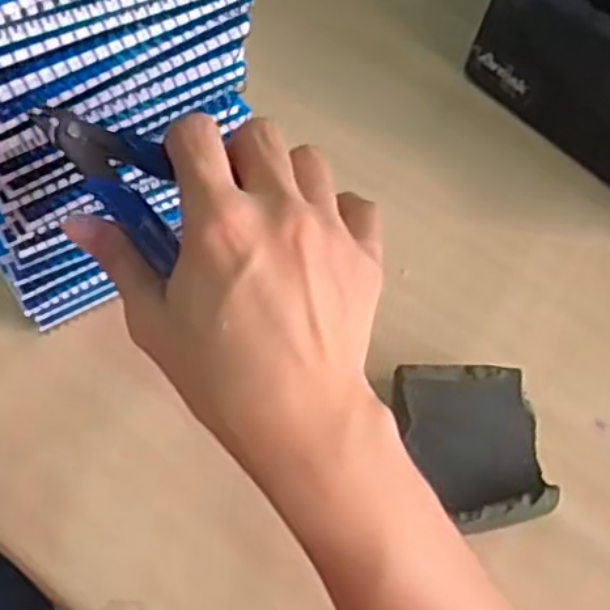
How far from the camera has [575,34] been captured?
56.2 cm

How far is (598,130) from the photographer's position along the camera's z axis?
23.12 inches

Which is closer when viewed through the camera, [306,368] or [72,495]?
[306,368]

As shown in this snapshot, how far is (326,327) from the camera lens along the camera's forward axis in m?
0.281

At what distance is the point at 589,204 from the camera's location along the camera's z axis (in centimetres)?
59.9

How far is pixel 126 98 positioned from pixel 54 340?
0.190 metres

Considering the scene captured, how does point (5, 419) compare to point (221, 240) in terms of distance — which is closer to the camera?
point (221, 240)

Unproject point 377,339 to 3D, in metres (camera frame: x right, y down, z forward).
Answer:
(0.043, 0.021, 0.516)

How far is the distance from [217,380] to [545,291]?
0.350 metres

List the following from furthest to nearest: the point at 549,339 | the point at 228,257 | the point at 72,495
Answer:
the point at 549,339 > the point at 72,495 > the point at 228,257

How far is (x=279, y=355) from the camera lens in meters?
0.271

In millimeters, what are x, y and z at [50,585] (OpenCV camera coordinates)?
(-138, 151, 422)

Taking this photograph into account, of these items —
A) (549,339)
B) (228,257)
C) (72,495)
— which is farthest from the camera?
(549,339)

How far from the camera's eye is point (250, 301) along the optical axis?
0.271 m

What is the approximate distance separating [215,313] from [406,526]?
0.097 meters

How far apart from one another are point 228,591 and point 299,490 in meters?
0.191

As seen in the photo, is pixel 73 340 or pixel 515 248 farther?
pixel 515 248

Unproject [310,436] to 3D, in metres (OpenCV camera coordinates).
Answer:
(0.001, 0.043, 0.270)

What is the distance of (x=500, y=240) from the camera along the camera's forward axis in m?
0.576

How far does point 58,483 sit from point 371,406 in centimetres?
24.2

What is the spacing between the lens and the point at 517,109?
0.623 meters

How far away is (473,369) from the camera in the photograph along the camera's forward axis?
0.481m

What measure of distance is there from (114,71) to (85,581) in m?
0.268
